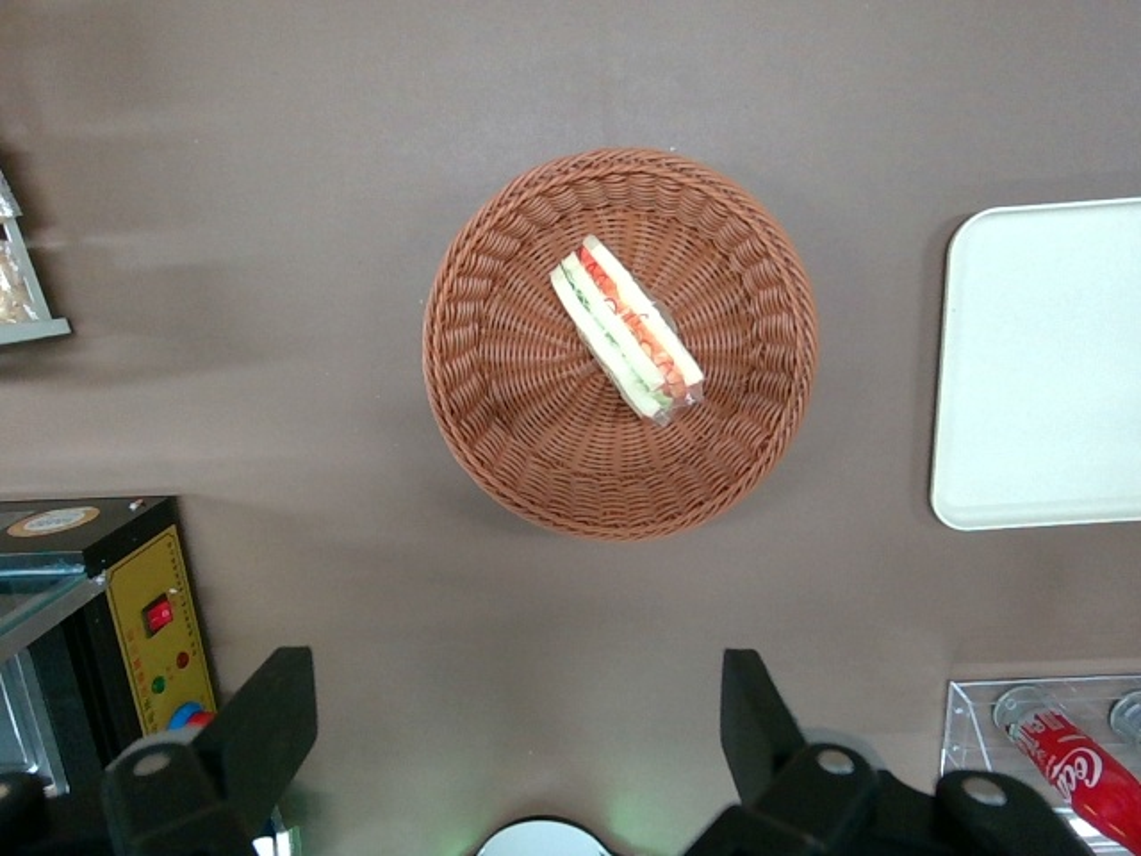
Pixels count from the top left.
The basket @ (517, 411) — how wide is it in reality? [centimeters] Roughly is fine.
Approximately 29 centimeters
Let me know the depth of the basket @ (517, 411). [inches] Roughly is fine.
Approximately 22 inches
